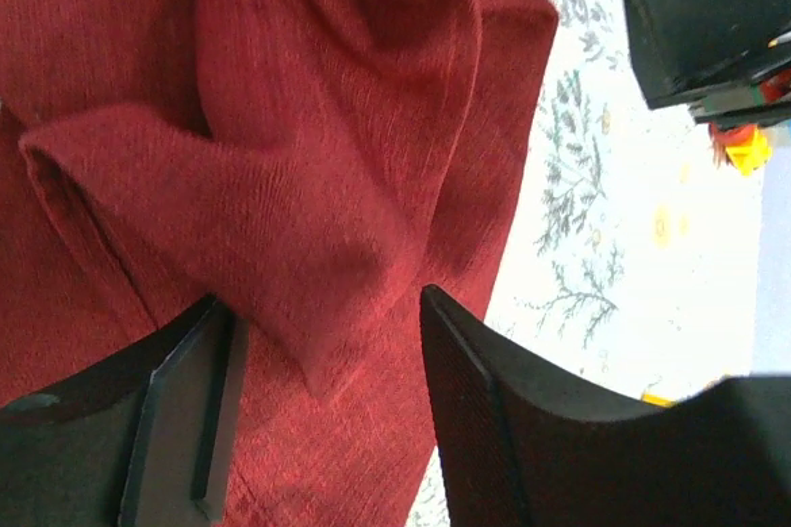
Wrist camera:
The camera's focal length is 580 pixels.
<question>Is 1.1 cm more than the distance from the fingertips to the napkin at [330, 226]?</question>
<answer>No</answer>
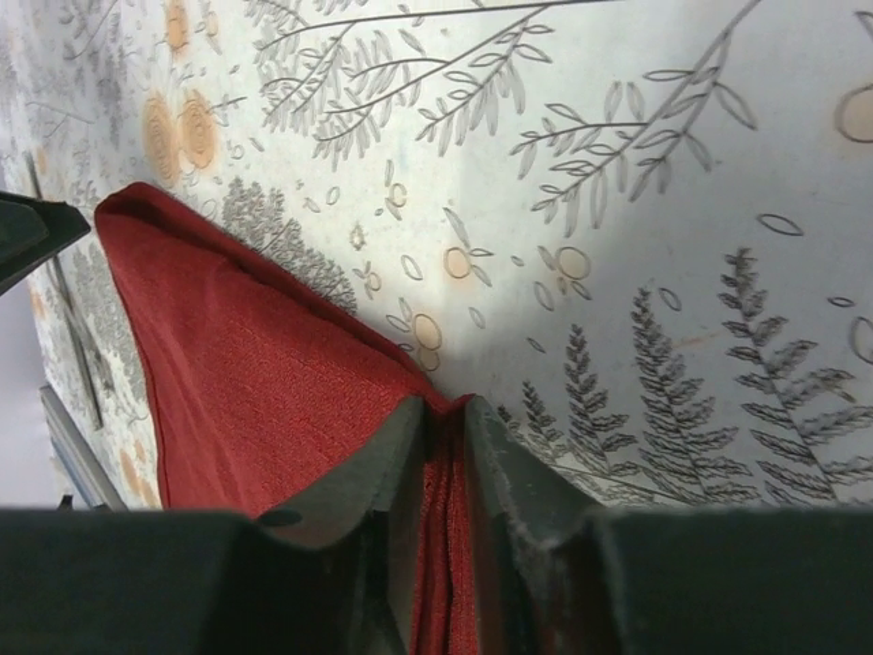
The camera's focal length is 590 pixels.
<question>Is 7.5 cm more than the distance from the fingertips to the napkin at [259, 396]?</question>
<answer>No</answer>
